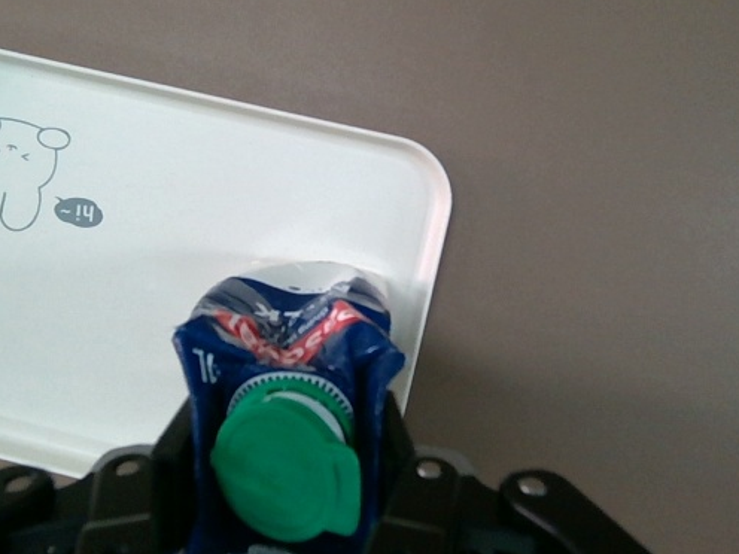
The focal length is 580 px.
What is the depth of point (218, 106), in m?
0.322
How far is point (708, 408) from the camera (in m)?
0.316
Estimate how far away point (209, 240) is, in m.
0.321
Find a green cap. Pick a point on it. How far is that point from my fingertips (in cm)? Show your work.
Where the fingertips would meet: at (296, 422), depth ≈ 16.4 cm
Green cap: at (286, 466), depth ≈ 11.9 cm
Ahead = object depth − fingertip depth = 11.9 − 16.4 = -4.5 cm
Right of the fingertips ≈ 0.1 cm
Down from the fingertips ≈ -0.7 cm
Distance = √(ahead² + right² + down²) = √((-4.5)² + 0.1² + (-0.7)²) = 4.6 cm
